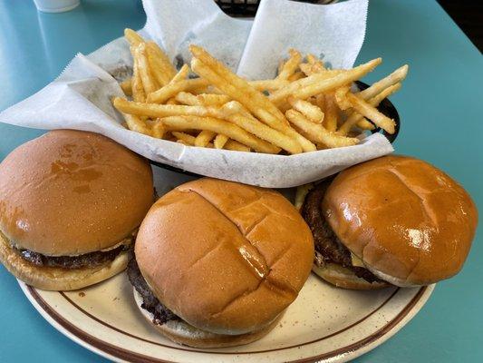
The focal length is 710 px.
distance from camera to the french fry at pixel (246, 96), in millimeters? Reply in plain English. Measured from the camera, the french fry at pixel (246, 96) is 468 millimeters away.
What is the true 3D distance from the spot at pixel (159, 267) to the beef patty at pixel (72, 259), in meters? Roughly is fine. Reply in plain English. The estimated distance from the beef patty at pixel (72, 259) to the spot at pixel (159, 267) is 0.07 meters.
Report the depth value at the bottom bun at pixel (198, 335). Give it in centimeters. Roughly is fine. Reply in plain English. Measured from the camera, the bottom bun at pixel (198, 335) is 40 centimeters away.
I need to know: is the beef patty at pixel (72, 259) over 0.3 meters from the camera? Yes.
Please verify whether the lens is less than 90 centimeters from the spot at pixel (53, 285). Yes.
